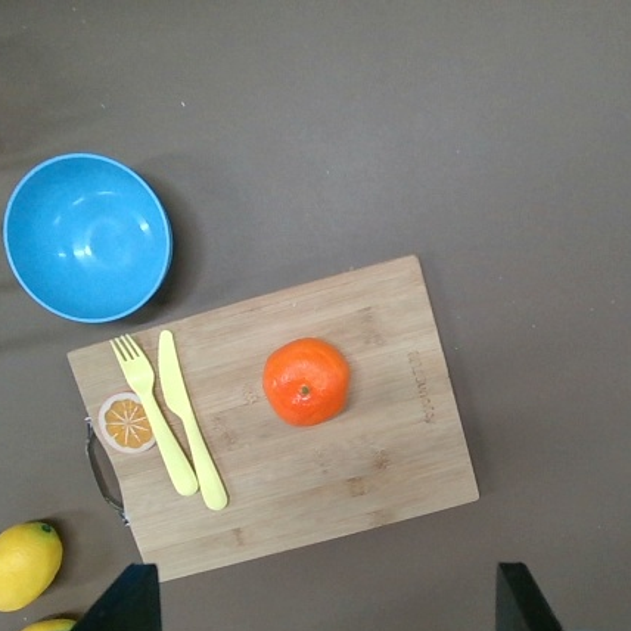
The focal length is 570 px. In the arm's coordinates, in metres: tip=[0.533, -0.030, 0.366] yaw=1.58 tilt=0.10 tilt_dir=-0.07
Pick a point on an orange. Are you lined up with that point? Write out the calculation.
Orange: at (307, 375)
Going straight down, the gripper lands at: (357, 352)
Gap right in the image ≈ -0.040 m
Gap up in the image ≈ -0.009 m
Image right, in the arm's axes = (cos(yaw), sin(yaw)) = (cos(1.58), sin(1.58)) = (-0.009, 1.000)
Image up, in the arm's axes = (-sin(yaw), cos(yaw)) = (-1.000, -0.009)
Move = gap right × image right + gap up × image up = -0.040 × (-0.009, 1.000) + (-0.009) × (-1.000, -0.009) = (0.009, -0.040) m
Goal = tip + move = (0.533, -0.030) + (0.009, -0.040) = (0.542, -0.070) m
Length of the move = √(0.009² + (-0.040)²) = 0.041 m
Lined up (within 0.02 m)? 0.041 ≥ 0.02, so no
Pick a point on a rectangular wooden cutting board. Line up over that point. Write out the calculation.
Rectangular wooden cutting board: at (385, 463)
Going straight down, the gripper lands at: (357, 352)
Gap right in the image ≈ 0.024 m
Gap up in the image ≈ -0.105 m
Image right, in the arm's axes = (cos(yaw), sin(yaw)) = (cos(1.58), sin(1.58)) = (-0.009, 1.000)
Image up, in the arm's axes = (-sin(yaw), cos(yaw)) = (-1.000, -0.009)
Move = gap right × image right + gap up × image up = 0.024 × (-0.009, 1.000) + (-0.105) × (-1.000, -0.009) = (0.105, 0.025) m
Goal = tip + move = (0.533, -0.030) + (0.105, 0.025) = (0.638, -0.005) m
Length of the move = √(0.105² + 0.025²) = 0.108 m
Lined up to begin with (within 0.02 m)? 0.108 ≥ 0.02, so no
